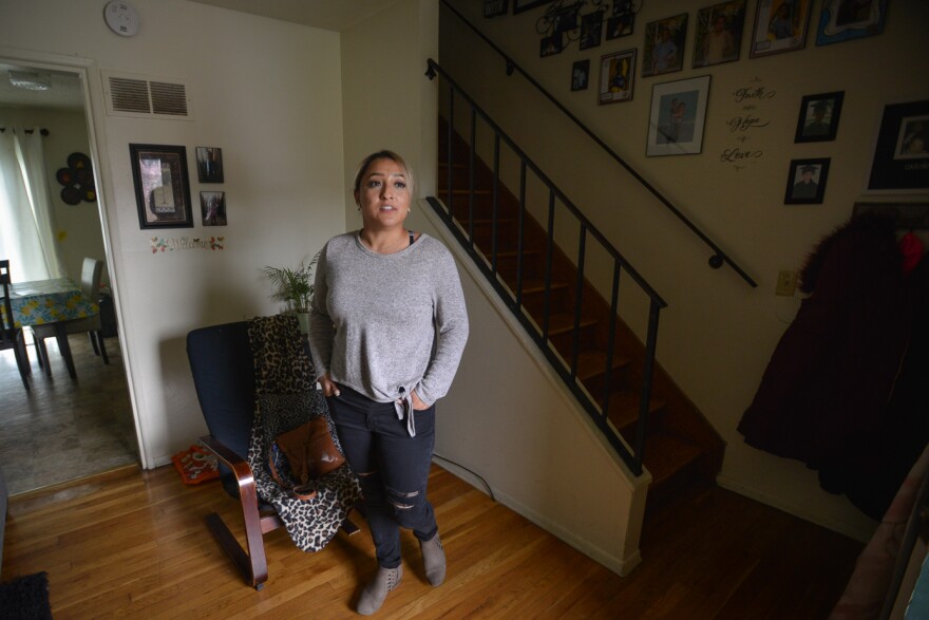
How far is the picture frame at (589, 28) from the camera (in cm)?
260.7
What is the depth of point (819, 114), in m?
1.98
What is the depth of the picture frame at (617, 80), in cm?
254.1
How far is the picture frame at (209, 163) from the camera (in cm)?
246.1
